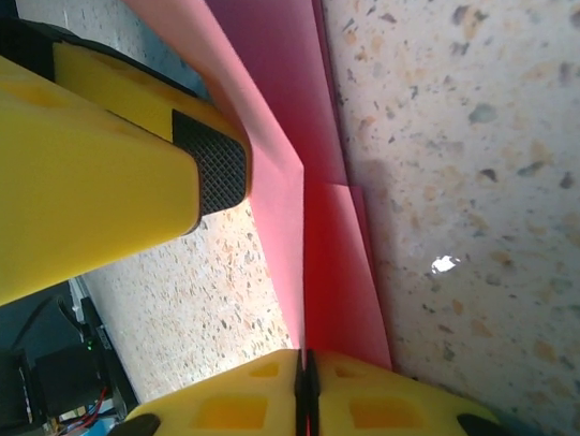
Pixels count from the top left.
The scene depth at point 382,271 is 8 centimetres.
From where the picture was taken, point 342,184 is about 8 centimetres away.
Relative to the camera, point 107,362 sits at a depth of 42 centimetres.
Seen from the camera, point 464,378 lies at a depth of 7 centimetres.
Along the camera's viewing axis, point 220,275 is 15 centimetres out.
The distance between the lens and point 158,407 is 7 centimetres.
